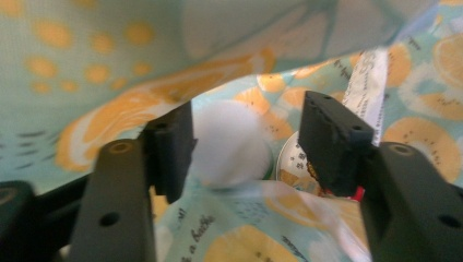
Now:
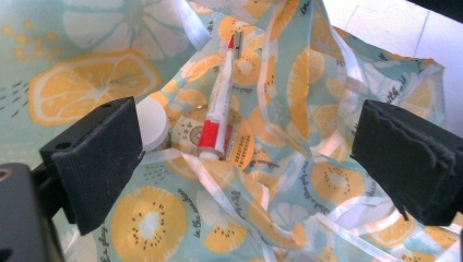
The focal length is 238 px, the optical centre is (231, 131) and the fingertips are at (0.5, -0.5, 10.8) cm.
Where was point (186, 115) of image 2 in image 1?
[298, 130]
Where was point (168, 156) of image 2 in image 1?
[270, 192]
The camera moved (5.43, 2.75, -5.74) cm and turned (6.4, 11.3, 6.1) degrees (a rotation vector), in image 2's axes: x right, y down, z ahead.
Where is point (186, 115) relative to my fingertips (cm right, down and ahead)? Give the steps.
Match in image 1: (298, 130)
Lens distortion: small
Without the rotation = (298, 130) rotated by (-6.4, -11.3, -6.1) degrees = (251, 152)
Shift in x = 251 - 186 = 65 px
Pixels from centre = 251 - 231 = 20 px
Depth = (focal length × move right - pixels from centre × move ahead) / shift = (238 × 5.43 - 20 × (-5.74)) / 65 = (1292.34 - (-114.8)) / 65 = 1407.14 / 65 = 21.6 cm
Right of the camera = (x - centre x) × depth / focal length = (186 - 231) × 21.6 / 238 = -4.1 cm
Down from the camera = (y - centre y) × depth / focal length = (115 - 131) × 21.6 / 238 = -1.5 cm
Offset = (right, down, depth) - fingertips = (-4.1, -1.5, 21.6) - (0.5, -0.5, 10.8) = (-4.6, -1.0, 10.8) cm
If I closed now, would that point be between the fingertips? no
